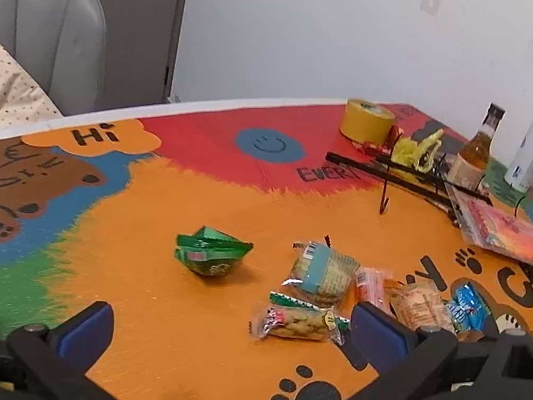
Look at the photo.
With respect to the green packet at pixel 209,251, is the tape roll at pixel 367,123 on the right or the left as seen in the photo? Right.
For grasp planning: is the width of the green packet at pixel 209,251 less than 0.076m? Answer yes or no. Yes.
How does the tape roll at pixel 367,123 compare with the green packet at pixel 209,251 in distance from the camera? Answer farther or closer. Farther.
